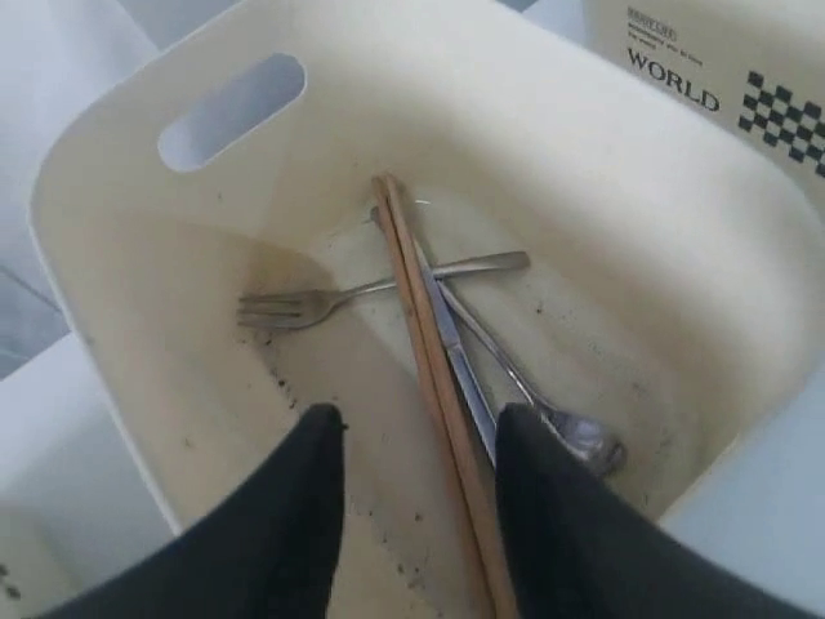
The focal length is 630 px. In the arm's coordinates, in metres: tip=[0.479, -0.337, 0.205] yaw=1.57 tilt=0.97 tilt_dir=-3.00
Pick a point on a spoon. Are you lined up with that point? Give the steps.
Spoon: at (585, 444)
Spot straight below the gripper: (504, 591)
Offset right in the image ≈ 0.041 m
Offset up in the image ≈ 0.055 m
Image right, in the arm's axes = (cos(yaw), sin(yaw)) = (cos(1.57), sin(1.57)) = (0.001, 1.000)
Image up, in the arm's axes = (-sin(yaw), cos(yaw)) = (-1.000, 0.001)
Move = offset right * image right + offset up * image up = 0.041 * (0.001, 1.000) + 0.055 * (-1.000, 0.001) = (-0.055, 0.041) m
Goal = tip + move = (0.479, -0.337) + (-0.055, 0.041) = (0.424, -0.296) m
Distance to move = sqrt((-0.055)^2 + 0.041^2) = 0.069 m
Lined up (within 0.02 m)? 0.069 >= 0.02, so no
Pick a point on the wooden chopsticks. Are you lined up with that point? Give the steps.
Wooden chopsticks: at (415, 311)
Spot straight below the gripper: (504, 591)
Offset right in the image ≈ -0.033 m
Offset up in the image ≈ 0.129 m
Image right, in the arm's axes = (cos(yaw), sin(yaw)) = (cos(1.57), sin(1.57)) = (0.001, 1.000)
Image up, in the arm's axes = (-sin(yaw), cos(yaw)) = (-1.000, 0.001)
Move = offset right * image right + offset up * image up = -0.033 * (0.001, 1.000) + 0.129 * (-1.000, 0.001) = (-0.129, -0.033) m
Goal = tip + move = (0.479, -0.337) + (-0.129, -0.033) = (0.350, -0.370) m
Distance to move = sqrt((-0.129)^2 + (-0.033)^2) = 0.133 m
Lined up (within 0.02 m)? 0.133 >= 0.02, so no
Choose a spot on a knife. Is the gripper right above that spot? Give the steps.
Knife: at (455, 348)
Spot straight below the gripper: (504, 591)
Offset right in the image ≈ -0.013 m
Offset up in the image ≈ 0.105 m
Image right, in the arm's axes = (cos(yaw), sin(yaw)) = (cos(1.57), sin(1.57)) = (0.001, 1.000)
Image up, in the arm's axes = (-sin(yaw), cos(yaw)) = (-1.000, 0.001)
Move = offset right * image right + offset up * image up = -0.013 * (0.001, 1.000) + 0.105 * (-1.000, 0.001) = (-0.105, -0.013) m
Goal = tip + move = (0.479, -0.337) + (-0.105, -0.013) = (0.374, -0.350) m
Distance to move = sqrt((-0.105)^2 + (-0.013)^2) = 0.106 m
Lined up (within 0.02 m)? 0.106 >= 0.02, so no
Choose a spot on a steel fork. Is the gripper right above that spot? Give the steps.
Steel fork: at (311, 307)
Spot straight below the gripper: (504, 591)
Offset right in the image ≈ -0.093 m
Offset up in the image ≈ 0.144 m
Image right, in the arm's axes = (cos(yaw), sin(yaw)) = (cos(1.57), sin(1.57)) = (0.001, 1.000)
Image up, in the arm's axes = (-sin(yaw), cos(yaw)) = (-1.000, 0.001)
Move = offset right * image right + offset up * image up = -0.093 * (0.001, 1.000) + 0.144 * (-1.000, 0.001) = (-0.144, -0.093) m
Goal = tip + move = (0.479, -0.337) + (-0.144, -0.093) = (0.335, -0.430) m
Distance to move = sqrt((-0.144)^2 + (-0.093)^2) = 0.171 m
Lined up (within 0.02 m)? 0.171 >= 0.02, so no
